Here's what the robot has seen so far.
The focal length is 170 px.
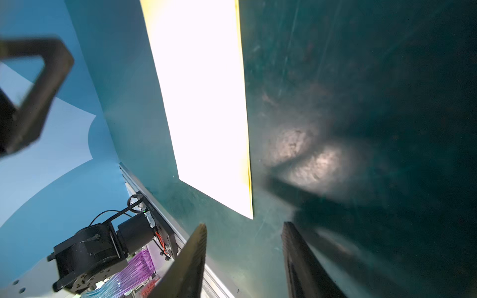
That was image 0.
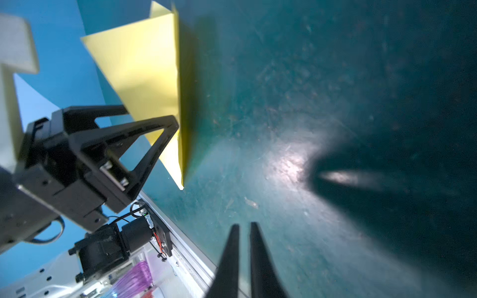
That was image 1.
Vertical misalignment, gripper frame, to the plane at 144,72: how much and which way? up by 67 millimeters
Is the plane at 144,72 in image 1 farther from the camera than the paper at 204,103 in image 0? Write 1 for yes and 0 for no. 1
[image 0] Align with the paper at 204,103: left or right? left
